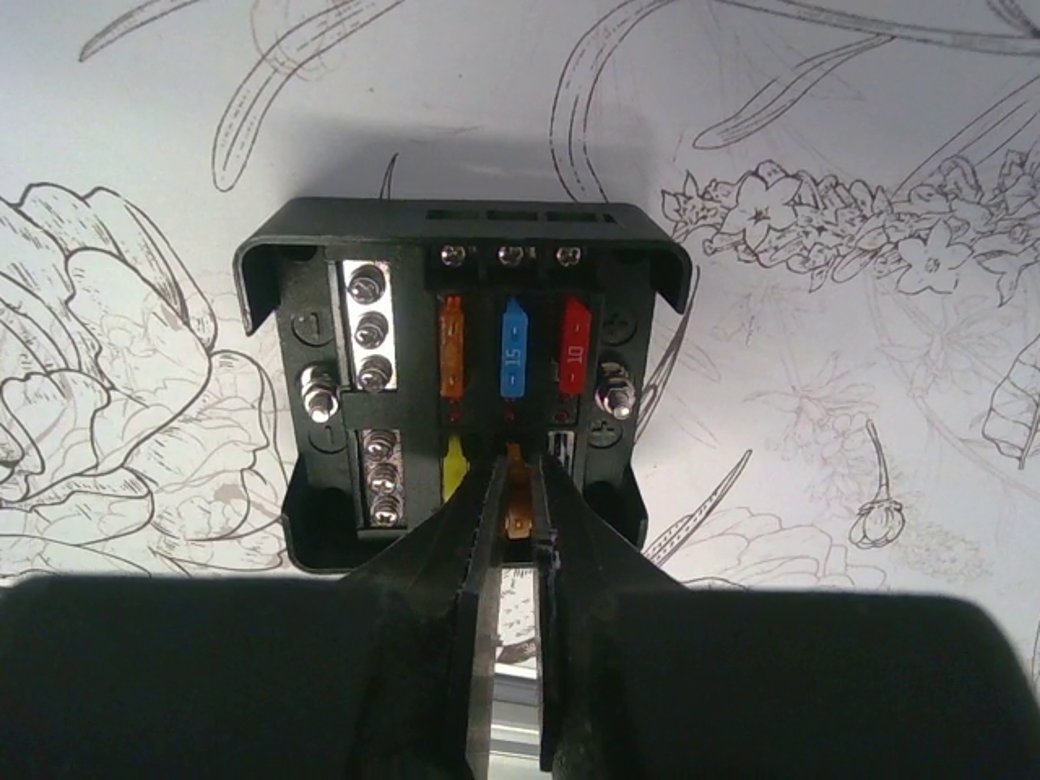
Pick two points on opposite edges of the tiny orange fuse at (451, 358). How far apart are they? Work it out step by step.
Real size ≈ 2.2 cm
Edge pixels: (451, 296), (451, 398)
Size in the image = 398 − 296 = 102 px
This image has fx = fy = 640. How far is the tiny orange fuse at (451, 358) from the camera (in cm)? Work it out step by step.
Depth = focal length × real size ÷ size in the image = 640 × 2.2 ÷ 102 = 13.8 cm
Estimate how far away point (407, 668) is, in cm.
5.1
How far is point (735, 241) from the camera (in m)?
0.159
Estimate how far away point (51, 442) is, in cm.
17.0
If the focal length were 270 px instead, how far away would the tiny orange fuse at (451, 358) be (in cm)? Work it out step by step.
Depth = focal length × real size ÷ size in the image = 270 × 2.2 ÷ 102 = 5.8 cm
